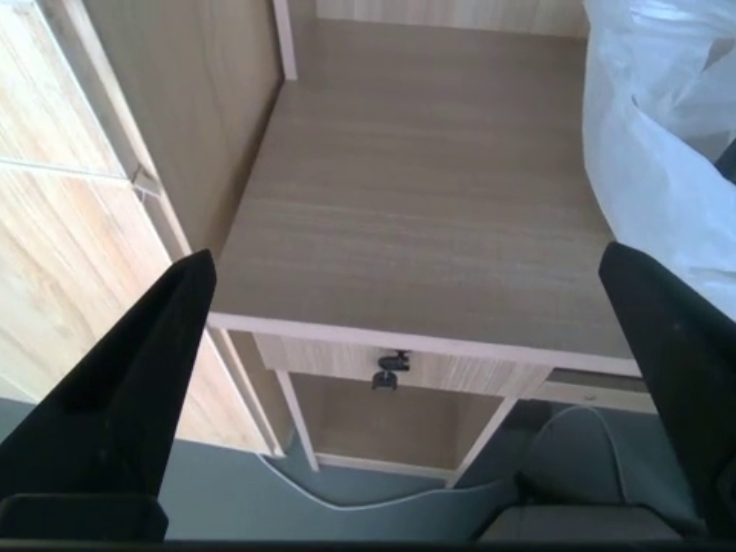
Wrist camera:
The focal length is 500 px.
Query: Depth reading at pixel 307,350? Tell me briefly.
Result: Looking through the camera, pixel 307,350 is about 498 mm away.
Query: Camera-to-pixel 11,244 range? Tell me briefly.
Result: In camera coordinates, pixel 11,244 has a depth of 467 mm.
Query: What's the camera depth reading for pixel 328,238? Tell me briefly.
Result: Pixel 328,238 sits 475 mm from the camera.
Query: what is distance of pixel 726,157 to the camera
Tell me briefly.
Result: The camera sees pixel 726,157 at a depth of 435 mm.
